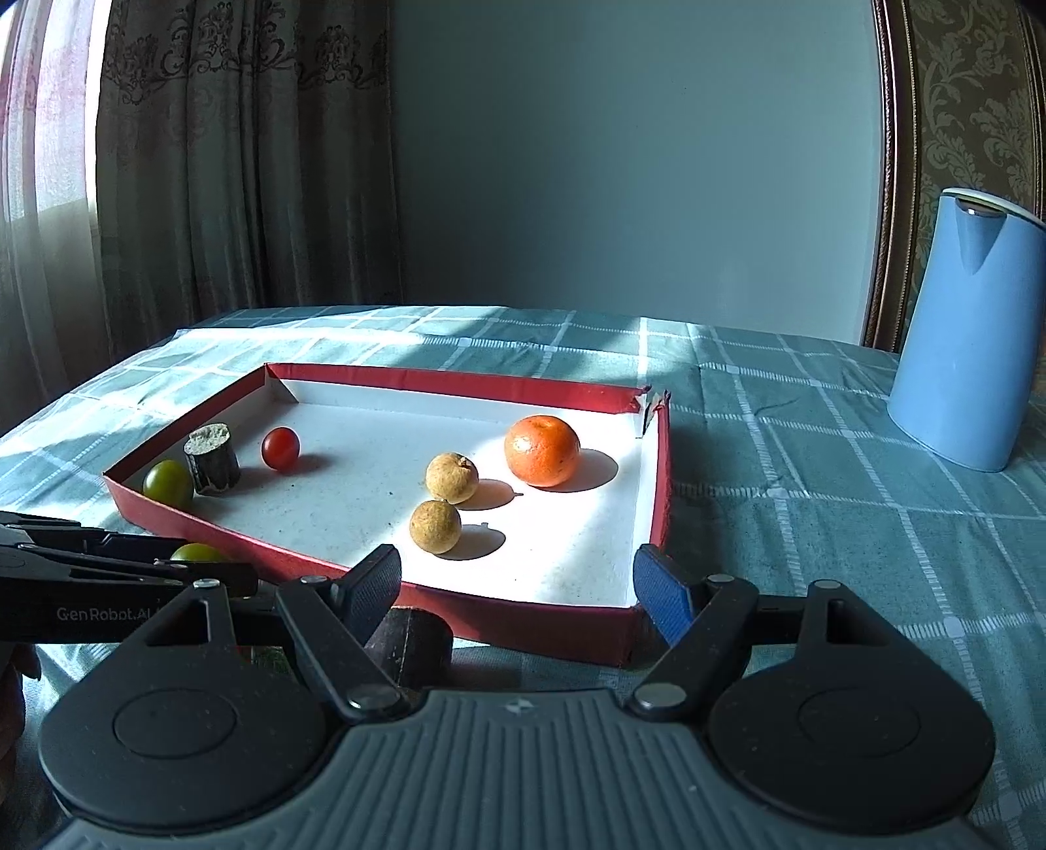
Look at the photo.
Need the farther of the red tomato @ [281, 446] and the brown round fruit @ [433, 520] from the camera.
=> the red tomato
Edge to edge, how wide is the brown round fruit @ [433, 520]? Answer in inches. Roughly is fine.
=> 1 in
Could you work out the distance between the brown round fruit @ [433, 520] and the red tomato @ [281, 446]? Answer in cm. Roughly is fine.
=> 13 cm
